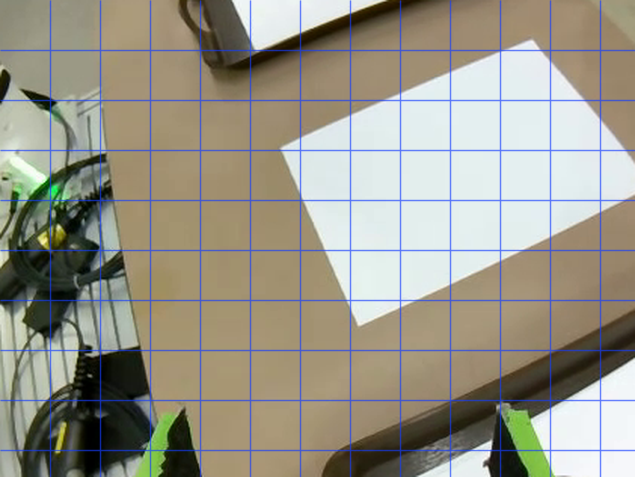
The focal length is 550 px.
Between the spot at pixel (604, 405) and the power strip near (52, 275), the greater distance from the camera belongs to the power strip near (52, 275).
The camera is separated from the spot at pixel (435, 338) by forty-two centimetres.
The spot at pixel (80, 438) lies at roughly fifty-seven centimetres from the camera.
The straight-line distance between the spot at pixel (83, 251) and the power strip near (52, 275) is six centimetres.
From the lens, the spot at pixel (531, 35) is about fifty-four centimetres away.
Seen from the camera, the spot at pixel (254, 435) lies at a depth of forty-two centimetres.
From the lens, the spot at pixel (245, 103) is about fifty-nine centimetres away.
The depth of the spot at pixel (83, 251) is seventy-two centimetres.
